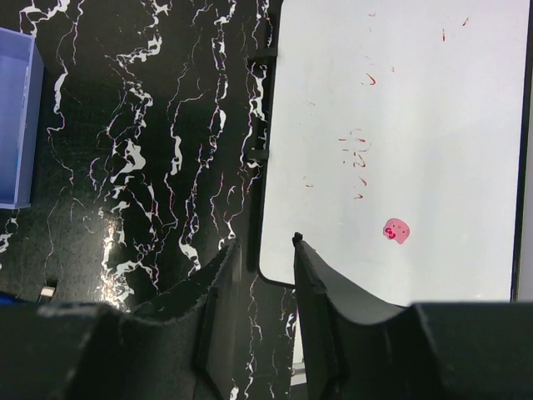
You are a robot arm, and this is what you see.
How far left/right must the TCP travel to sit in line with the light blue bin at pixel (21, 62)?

27.6 cm left

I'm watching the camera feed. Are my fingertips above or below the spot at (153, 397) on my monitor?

above

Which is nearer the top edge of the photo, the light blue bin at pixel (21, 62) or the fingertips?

the light blue bin at pixel (21, 62)

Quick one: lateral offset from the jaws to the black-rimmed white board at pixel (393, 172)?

14.6 cm right

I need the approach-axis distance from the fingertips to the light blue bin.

roughly 27.4 cm

